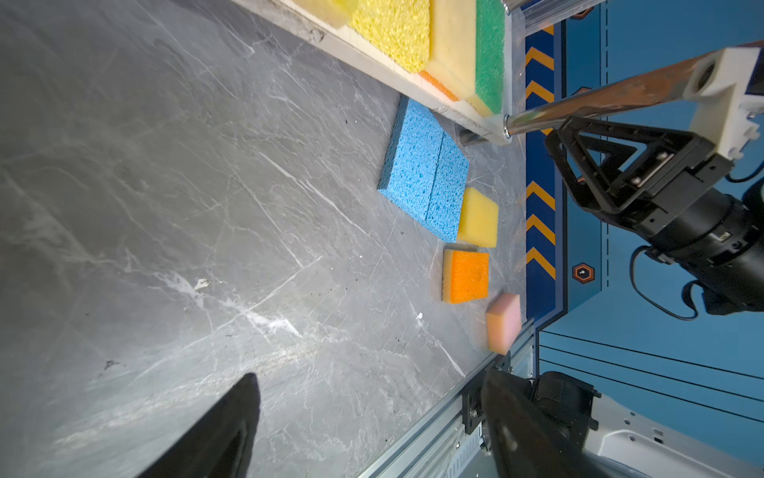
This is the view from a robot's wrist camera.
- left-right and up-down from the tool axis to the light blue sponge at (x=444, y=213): Right 0.10 m, then down 0.05 m.
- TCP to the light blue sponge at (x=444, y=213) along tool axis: 0.26 m.
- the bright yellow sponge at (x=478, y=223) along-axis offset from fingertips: 0.31 m.
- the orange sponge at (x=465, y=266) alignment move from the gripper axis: Right 0.14 m, then down 0.12 m.
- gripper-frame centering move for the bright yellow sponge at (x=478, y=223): Right 0.17 m, then down 0.08 m.
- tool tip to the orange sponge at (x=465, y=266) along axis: 0.26 m.
